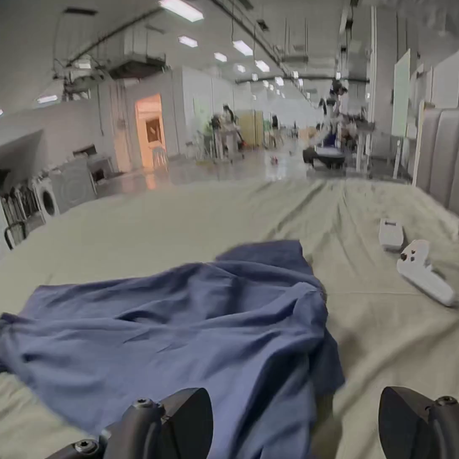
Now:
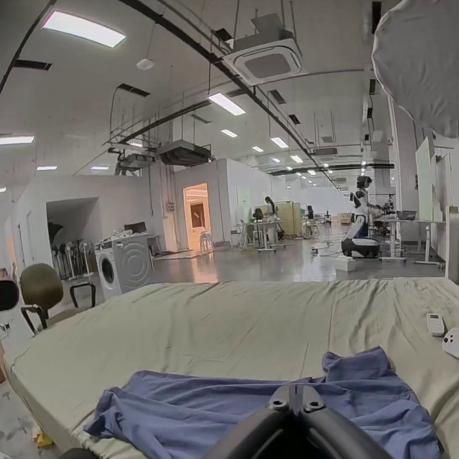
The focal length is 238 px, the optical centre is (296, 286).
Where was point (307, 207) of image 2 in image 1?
[271, 117]
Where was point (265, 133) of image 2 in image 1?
[227, 37]
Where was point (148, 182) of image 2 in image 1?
[97, 102]
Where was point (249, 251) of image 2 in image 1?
[205, 162]
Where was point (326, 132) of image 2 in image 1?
[298, 40]
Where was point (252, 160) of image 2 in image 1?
[213, 69]
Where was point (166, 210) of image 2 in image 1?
[117, 129]
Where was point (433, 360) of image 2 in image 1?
[381, 289]
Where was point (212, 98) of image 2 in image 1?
[166, 3]
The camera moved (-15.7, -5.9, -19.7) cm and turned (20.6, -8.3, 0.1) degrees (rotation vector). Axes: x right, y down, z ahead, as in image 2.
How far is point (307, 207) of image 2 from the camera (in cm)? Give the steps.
Same point in image 1: (271, 117)
Lens distortion: too large to triangulate
Depth ~ 720.3 cm
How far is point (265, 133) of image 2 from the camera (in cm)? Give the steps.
Same point in image 1: (227, 37)
Lens distortion: too large to triangulate
Depth ~ 693.4 cm
